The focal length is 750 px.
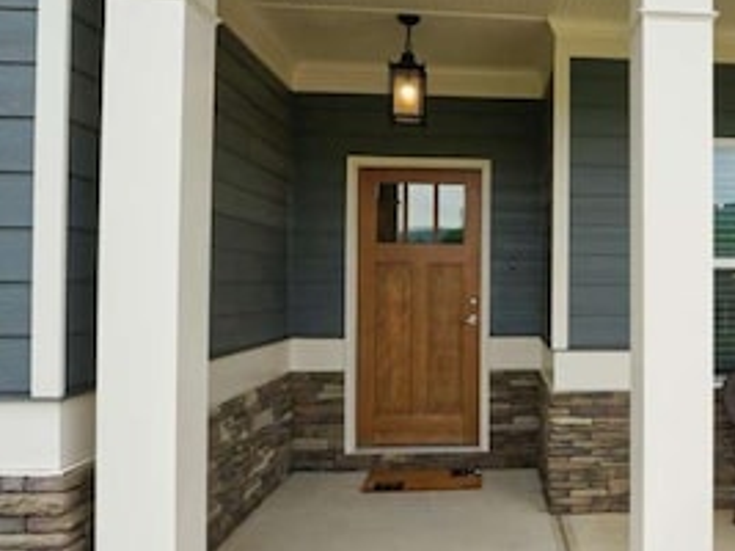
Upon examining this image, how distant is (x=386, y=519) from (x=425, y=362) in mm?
1304

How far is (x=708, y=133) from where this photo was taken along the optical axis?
88.9 inches

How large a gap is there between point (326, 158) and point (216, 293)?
65.4 inches

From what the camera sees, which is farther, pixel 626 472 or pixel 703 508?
pixel 626 472

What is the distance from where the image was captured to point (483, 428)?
5.01m

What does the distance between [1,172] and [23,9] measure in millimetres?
500

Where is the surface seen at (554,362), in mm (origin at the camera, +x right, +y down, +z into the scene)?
(1031, 482, 4007)

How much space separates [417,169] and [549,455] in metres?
2.14

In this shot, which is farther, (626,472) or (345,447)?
(345,447)

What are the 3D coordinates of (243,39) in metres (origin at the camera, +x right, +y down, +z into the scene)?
(-0.59, -1.22, 4.21)

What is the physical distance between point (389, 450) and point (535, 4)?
9.81 ft

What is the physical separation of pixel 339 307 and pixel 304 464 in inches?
41.4

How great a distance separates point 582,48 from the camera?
392cm

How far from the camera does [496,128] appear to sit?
197 inches

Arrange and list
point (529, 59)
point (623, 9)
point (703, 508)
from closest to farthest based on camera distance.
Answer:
point (703, 508)
point (623, 9)
point (529, 59)

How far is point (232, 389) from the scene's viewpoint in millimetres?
4098

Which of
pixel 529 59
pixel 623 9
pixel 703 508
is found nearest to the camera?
pixel 703 508

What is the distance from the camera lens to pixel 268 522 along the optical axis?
4.19 m

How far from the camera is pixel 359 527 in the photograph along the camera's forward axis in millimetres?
3964

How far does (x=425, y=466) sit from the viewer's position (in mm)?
5045

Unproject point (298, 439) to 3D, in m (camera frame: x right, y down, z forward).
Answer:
(-0.40, 1.08, 5.18)

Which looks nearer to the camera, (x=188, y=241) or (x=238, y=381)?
(x=188, y=241)

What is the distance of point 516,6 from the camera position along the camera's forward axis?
378 cm
